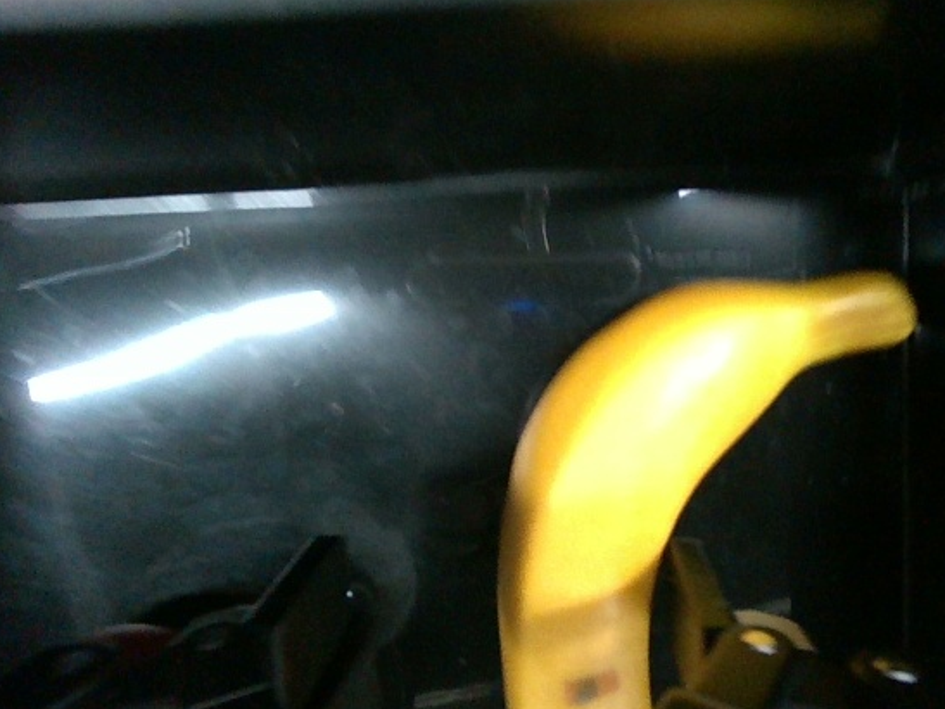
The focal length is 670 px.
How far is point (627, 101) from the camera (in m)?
0.124
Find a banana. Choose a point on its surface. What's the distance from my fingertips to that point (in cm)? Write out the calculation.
Where the fingertips would meet: at (506, 585), depth ≈ 16.4 cm
Banana: at (629, 464), depth ≈ 13.0 cm
Forward = object depth - fingertip depth = 13.0 - 16.4 = -3.4 cm
Right of the fingertips ≈ 2.6 cm
Down from the fingertips ≈ -3.7 cm
Straight-line distance = √(forward² + right² + down²) = √((-3.4)² + 2.6² + (-3.7)²) = 5.7 cm
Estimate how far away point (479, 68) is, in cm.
10.3
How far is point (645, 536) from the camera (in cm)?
13.5
